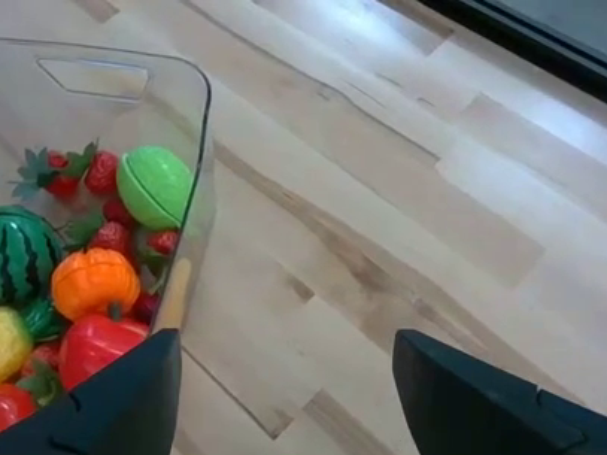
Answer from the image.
Input: What lateral offset separates the lime-green fruit at (155, 178) from the gripper's fingertips? Reply in plain English.
Output: Close to 3 in to the left.
Input: Lateral offset direction of the watermelon relative to the TCP: left or right? Reply in plain English.
Output: Left, that's it.
Input: Is the lime-green fruit at (155, 178) still farther away than 15 in along the line the tool tip is pointing? Reply YES or NO.
Output: NO
